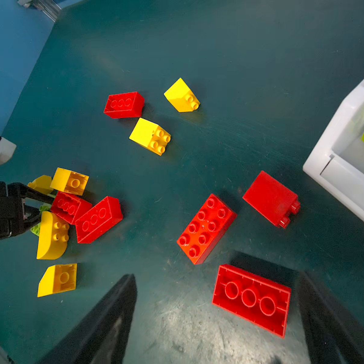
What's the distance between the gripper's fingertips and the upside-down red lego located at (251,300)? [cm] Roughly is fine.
around 11 centimetres
